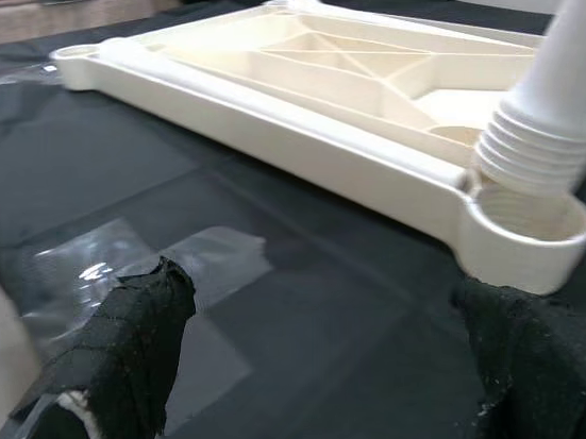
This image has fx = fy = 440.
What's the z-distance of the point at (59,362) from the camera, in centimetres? about 6 centimetres
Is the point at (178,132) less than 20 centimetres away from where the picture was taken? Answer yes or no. no
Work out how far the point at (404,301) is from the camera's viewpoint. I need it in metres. about 0.21 metres
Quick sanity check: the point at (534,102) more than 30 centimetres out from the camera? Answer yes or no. no
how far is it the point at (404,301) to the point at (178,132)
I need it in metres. about 0.25 metres
